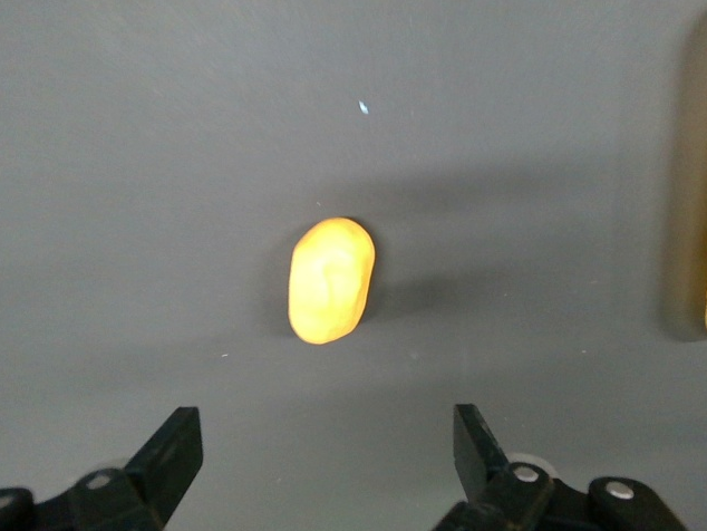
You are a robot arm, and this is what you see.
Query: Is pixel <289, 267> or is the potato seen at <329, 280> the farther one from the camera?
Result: Pixel <289, 267> is deeper.
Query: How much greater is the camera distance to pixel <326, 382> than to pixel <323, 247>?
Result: Just about 8 cm.
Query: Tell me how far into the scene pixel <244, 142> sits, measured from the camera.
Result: I'd estimate 30 cm.
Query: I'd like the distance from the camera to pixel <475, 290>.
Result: Roughly 35 cm.
